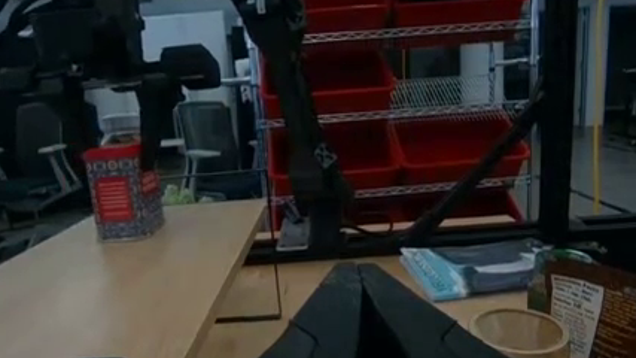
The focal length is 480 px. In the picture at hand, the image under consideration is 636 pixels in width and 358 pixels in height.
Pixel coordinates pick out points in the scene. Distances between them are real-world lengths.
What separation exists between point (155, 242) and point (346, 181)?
0.390 m

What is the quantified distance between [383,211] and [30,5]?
72.11 inches

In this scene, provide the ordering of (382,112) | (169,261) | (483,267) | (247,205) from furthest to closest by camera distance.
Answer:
(382,112) → (483,267) → (247,205) → (169,261)

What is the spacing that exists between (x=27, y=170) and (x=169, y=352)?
13.007 ft

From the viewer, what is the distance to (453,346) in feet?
0.218

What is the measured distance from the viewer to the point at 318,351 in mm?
65

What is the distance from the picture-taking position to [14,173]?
12.065 ft

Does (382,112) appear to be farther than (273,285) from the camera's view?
Yes

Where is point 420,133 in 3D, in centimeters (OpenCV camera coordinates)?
(46.8, -20.5, 221.4)

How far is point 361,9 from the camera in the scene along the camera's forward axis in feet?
6.484

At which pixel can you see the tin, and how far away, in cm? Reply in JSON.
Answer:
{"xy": [122, 187], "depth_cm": 41.2}

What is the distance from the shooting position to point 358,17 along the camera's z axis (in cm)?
198.9

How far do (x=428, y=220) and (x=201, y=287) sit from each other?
53.0 cm

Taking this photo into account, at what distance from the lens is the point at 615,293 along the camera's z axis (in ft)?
1.104

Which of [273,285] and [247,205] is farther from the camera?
[273,285]

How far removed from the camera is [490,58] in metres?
2.246

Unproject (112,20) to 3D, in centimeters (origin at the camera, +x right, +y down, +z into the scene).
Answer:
(-16.4, -12.6, 39.0)

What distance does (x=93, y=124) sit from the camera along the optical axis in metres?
0.435
